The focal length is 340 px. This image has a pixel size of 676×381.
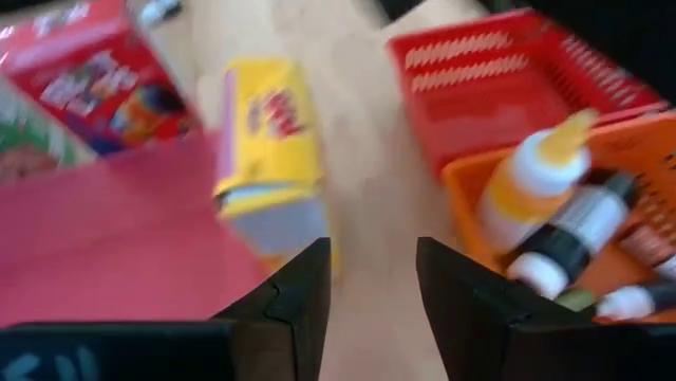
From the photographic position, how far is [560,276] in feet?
0.61

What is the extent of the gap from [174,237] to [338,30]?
0.26 metres

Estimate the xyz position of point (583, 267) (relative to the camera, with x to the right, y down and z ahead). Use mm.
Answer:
(137, 42, 190)

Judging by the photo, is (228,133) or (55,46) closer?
(228,133)

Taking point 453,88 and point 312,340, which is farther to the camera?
point 453,88

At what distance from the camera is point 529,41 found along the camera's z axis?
276mm

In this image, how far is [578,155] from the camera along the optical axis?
141 millimetres

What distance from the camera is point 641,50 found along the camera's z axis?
0.11 meters

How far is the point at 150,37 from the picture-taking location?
371 millimetres

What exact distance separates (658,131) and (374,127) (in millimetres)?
185

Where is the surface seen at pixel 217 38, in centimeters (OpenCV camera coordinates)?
(-13.0, -16.3, 36.1)

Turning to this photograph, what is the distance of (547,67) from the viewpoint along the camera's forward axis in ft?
0.94

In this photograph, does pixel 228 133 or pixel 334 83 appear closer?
pixel 228 133

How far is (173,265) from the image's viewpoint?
0.24m

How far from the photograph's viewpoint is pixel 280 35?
1.165 ft

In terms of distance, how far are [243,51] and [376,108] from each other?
157mm

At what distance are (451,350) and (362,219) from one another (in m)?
0.17

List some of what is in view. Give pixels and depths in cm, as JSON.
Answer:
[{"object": "yellow box", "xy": [267, 138], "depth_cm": 12.9}, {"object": "red bin", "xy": [496, 78], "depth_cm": 29.8}, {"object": "orange bin", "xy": [606, 275], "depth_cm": 21.1}]
